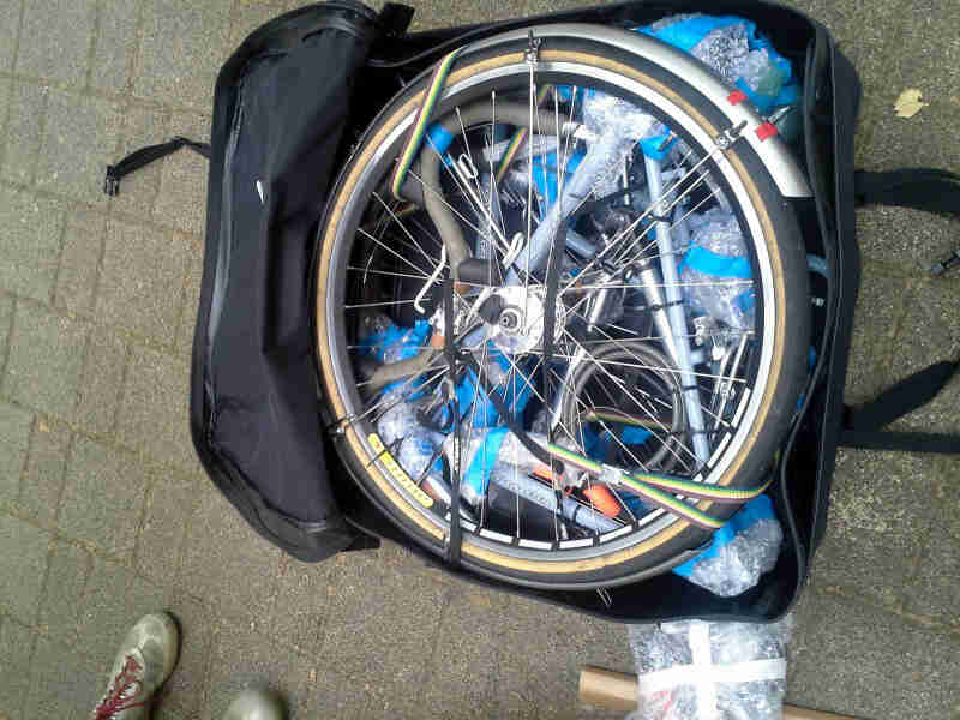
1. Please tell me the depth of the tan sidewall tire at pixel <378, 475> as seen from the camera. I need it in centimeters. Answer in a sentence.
The tan sidewall tire at pixel <378, 475> lies at roughly 125.8 cm from the camera.
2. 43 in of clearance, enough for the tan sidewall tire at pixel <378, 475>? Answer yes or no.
yes
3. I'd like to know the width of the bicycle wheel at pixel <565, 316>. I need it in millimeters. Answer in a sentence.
The span of the bicycle wheel at pixel <565, 316> from edge to edge is 677 mm.
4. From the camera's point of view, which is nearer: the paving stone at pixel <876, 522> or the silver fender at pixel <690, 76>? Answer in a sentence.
When the paving stone at pixel <876, 522> and the silver fender at pixel <690, 76> are compared by distance to the camera, the closer is the silver fender.
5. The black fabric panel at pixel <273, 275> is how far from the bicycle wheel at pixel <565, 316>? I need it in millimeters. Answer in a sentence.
The segment joining the bicycle wheel at pixel <565, 316> and the black fabric panel at pixel <273, 275> has a length of 373 mm.
